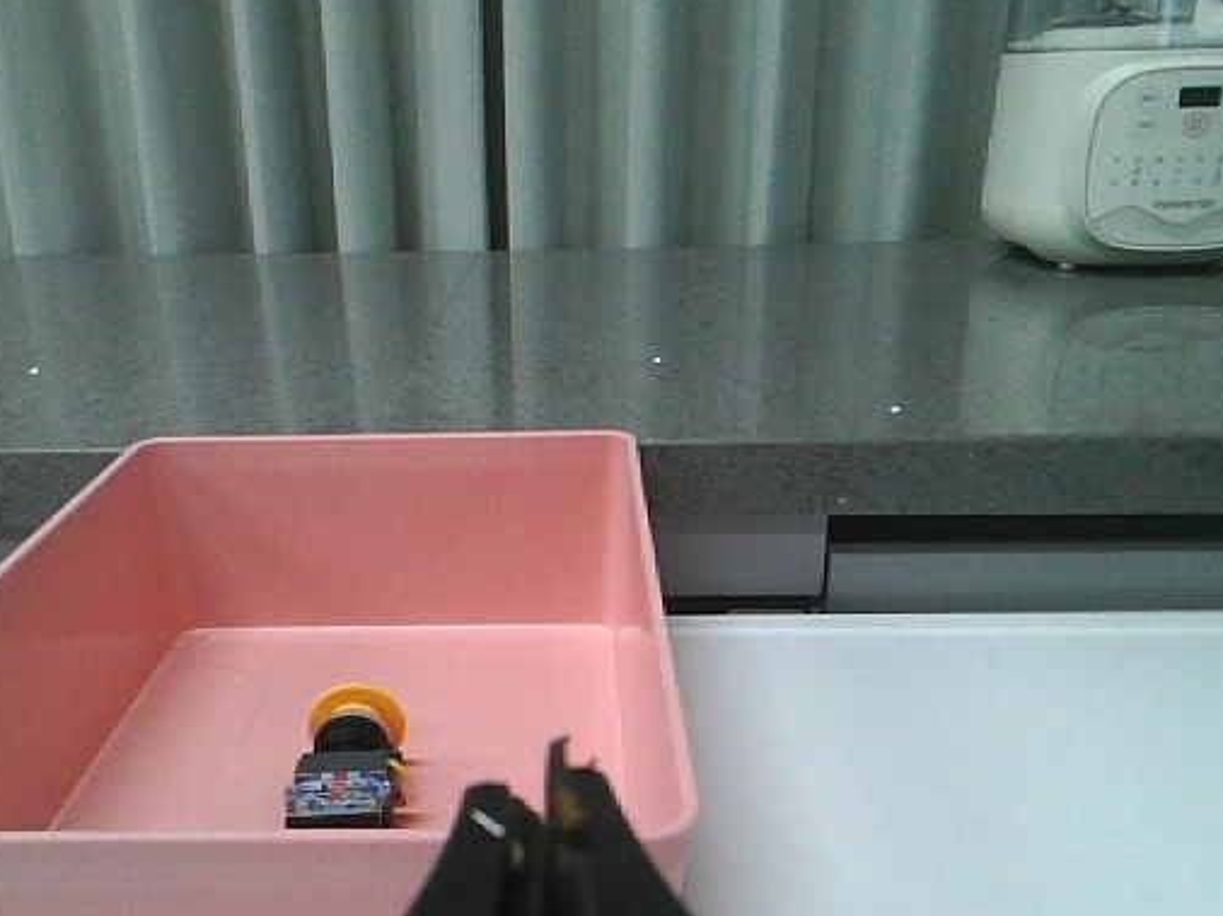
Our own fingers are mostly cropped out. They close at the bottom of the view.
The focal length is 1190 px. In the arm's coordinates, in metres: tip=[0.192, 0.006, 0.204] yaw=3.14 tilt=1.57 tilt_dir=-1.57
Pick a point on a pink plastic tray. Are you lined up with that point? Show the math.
Pink plastic tray: at (44, 897)
Going straight down, the gripper lands: below the image
Error right in the image ≈ -0.124 m
Error up in the image ≈ 0.143 m
Image right, in the arm's axes = (cos(yaw), sin(yaw)) = (cos(3.14), sin(3.14)) = (-1.000, 0.002)
Image up, in the arm's axes = (-sin(yaw), cos(yaw)) = (-0.002, -1.000)
Move = error right · image right + error up · image up = -0.124 · (-1.000, 0.002) + 0.143 · (-0.002, -1.000) = (0.124, -0.143) m
Goal = tip + move = (0.192, 0.006) + (0.124, -0.143) = (0.316, -0.137) m
Distance to move = √(0.124² + (-0.143)²) = 0.189 m
Lined up (within 0.02 m)? 0.189 ≥ 0.02, so no
